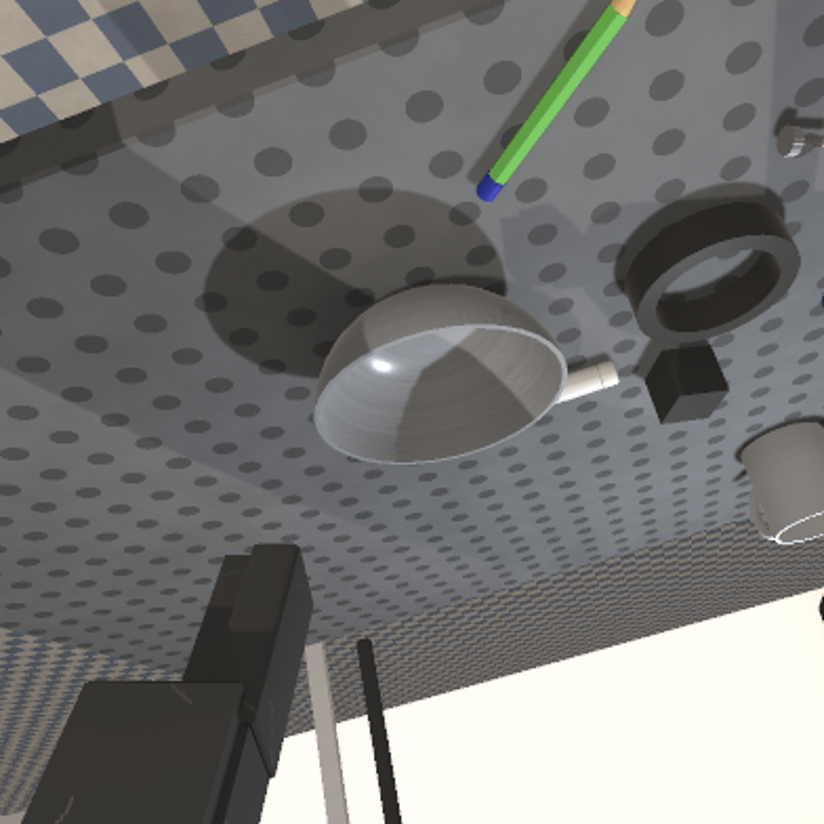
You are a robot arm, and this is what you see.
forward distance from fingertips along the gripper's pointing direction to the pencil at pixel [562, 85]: 27.5 centimeters
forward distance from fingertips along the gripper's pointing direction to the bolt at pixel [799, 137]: 32.0 centimeters
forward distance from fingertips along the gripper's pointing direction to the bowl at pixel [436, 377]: 33.9 centimeters
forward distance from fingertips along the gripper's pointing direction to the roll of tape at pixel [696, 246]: 32.5 centimeters
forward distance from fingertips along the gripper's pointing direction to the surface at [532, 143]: 28.2 centimeters
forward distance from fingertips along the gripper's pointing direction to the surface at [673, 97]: 30.5 centimeters
